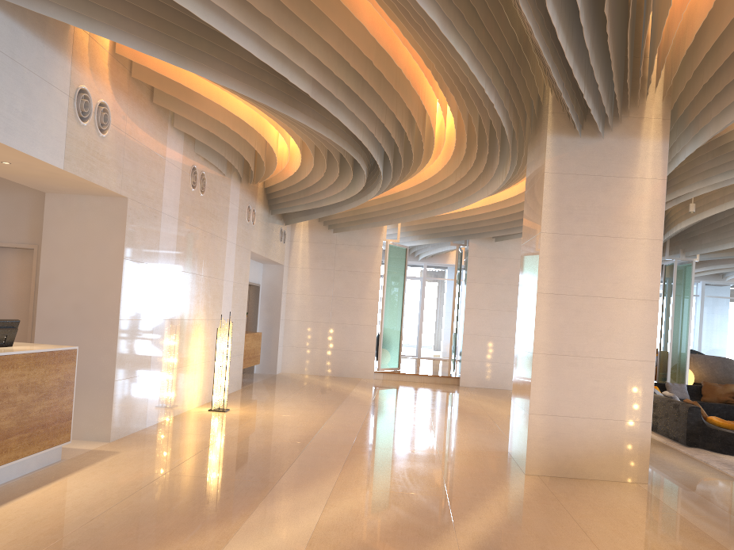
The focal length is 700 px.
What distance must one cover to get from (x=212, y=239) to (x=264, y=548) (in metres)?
6.97

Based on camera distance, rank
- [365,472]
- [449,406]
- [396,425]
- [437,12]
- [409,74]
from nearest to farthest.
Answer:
1. [437,12]
2. [365,472]
3. [409,74]
4. [396,425]
5. [449,406]

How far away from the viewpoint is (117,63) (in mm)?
7159

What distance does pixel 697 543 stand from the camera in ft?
16.6

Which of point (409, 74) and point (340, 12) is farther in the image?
point (409, 74)

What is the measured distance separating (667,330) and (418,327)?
30.2 feet

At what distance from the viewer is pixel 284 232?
54.8 feet

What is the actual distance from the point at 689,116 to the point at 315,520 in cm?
535

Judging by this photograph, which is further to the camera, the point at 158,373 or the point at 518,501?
the point at 158,373

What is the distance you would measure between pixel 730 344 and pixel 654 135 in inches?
765

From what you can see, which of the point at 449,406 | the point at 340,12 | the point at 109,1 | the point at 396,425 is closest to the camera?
the point at 109,1

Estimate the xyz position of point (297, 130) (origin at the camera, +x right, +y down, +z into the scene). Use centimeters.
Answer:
(-91, -189, 934)

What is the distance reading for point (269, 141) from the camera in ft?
33.9

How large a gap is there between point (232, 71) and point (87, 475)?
12.3ft

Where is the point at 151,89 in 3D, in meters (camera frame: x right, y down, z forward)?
(-2.42, -2.09, 8.08)

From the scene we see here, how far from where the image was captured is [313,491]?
19.3ft

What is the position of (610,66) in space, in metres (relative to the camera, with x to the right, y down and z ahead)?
(2.33, -2.00, 6.77)

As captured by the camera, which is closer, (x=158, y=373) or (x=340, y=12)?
(x=340, y=12)

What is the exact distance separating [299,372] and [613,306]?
11.1 meters

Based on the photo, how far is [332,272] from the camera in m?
17.3

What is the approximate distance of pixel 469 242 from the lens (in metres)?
16.9

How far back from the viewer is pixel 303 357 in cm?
1722

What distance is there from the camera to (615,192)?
724 centimetres
